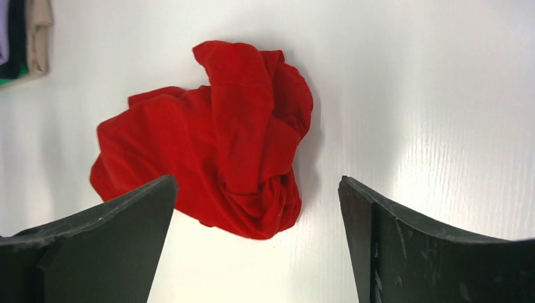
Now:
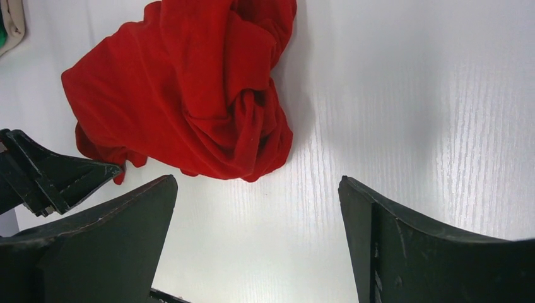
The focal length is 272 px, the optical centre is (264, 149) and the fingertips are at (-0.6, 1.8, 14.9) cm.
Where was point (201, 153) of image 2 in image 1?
[232, 217]
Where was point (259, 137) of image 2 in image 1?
[282, 212]
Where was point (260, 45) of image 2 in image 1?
[290, 142]
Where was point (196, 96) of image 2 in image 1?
[237, 177]
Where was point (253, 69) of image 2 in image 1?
[283, 159]
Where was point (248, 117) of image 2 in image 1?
[276, 198]
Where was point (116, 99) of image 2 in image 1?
[149, 157]
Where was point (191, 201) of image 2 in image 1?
[205, 246]
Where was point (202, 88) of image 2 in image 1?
[243, 174]
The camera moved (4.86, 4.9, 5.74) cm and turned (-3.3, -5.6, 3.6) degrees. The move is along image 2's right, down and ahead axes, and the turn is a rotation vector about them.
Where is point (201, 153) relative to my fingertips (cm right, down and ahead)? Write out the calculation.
Match in image 1: (232, 217)
Lens distortion: small
With the camera's turn undone = (232, 217) rotated by (3.3, 5.6, -3.6) degrees = (263, 201)
Shift in x = 263 - 201 = 62 px
Pixels from centre = 263 - 264 = -1 px
Depth = (focal length · move right - pixels from centre · move ahead) / shift = (272 · 4.86 - (-1) · 5.74) / 62 = (1321.92 - (-5.74)) / 62 = 1327.66 / 62 = 21.4 cm
Right of the camera = (x - centre x) · depth / focal length = (201 - 264) · 21.4 / 272 = -5.0 cm
Down from the camera = (y - centre y) · depth / focal length = (153 - 149) · 21.4 / 272 = 0.3 cm
From the fingertips = (right, down, depth) - fingertips = (-5.0, 0.3, 21.4) - (-0.6, 1.8, 14.9) = (-4.4, -1.5, 6.5) cm
Between the fingers? no
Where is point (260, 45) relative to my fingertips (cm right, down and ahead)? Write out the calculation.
Match in image 1: (290, 142)
Lens distortion: small
With the camera's turn undone = (290, 142) rotated by (3.3, 5.6, -3.6) degrees = (316, 124)
Shift in y = 124 - 45 = 79 px
Pixels from centre = 124 - 149 = -25 px
Depth = (focal length · move down - pixels from centre · move ahead) / shift = (272 · 4.9 - (-25) · 5.74) / 79 = (1332.8 - (-143.5)) / 79 = 1476.3 / 79 = 18.7 cm
Right of the camera = (x - centre x) · depth / focal length = (260 - 264) · 18.7 / 272 = -0.3 cm
Down from the camera = (y - centre y) · depth / focal length = (45 - 149) · 18.7 / 272 = -7.1 cm
From the fingertips = (right, down, depth) - fingertips = (-0.3, -7.1, 18.7) - (-0.6, 1.8, 14.9) = (0.3, -8.9, 3.8) cm
Between the fingers? no
